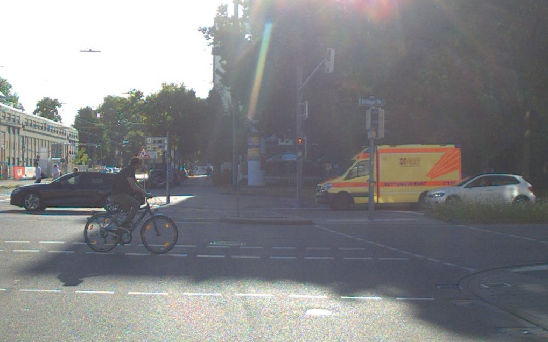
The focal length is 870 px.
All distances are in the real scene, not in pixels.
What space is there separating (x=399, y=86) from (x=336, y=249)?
2668 cm

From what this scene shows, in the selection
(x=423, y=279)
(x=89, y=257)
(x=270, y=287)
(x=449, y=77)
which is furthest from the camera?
(x=449, y=77)

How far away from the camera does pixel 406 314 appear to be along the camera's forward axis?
33.1 feet

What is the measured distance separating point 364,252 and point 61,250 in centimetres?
593

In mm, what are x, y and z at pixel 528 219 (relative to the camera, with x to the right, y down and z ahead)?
(7076, 1277, 24610)

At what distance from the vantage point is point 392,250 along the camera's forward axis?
17823 millimetres

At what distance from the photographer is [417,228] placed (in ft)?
75.0

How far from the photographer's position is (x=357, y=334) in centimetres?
894

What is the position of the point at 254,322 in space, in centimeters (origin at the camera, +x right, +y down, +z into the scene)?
(-21, 153, 920)

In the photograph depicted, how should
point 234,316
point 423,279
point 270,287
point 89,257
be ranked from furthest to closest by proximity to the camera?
point 89,257 → point 423,279 → point 270,287 → point 234,316

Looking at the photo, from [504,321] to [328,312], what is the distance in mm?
1993

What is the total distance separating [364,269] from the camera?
14.6 m

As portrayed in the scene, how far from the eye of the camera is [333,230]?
22.3 meters

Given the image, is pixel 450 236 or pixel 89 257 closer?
pixel 89 257

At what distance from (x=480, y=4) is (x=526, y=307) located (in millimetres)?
34679

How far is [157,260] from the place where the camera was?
15304mm

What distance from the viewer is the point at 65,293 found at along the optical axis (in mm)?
10964

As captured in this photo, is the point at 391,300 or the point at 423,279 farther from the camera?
the point at 423,279

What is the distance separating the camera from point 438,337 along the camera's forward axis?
28.7 ft

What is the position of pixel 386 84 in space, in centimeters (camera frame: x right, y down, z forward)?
(562, -413, 4378)

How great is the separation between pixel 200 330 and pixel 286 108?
38.2 meters

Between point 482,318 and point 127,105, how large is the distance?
230ft

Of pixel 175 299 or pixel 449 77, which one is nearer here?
pixel 175 299
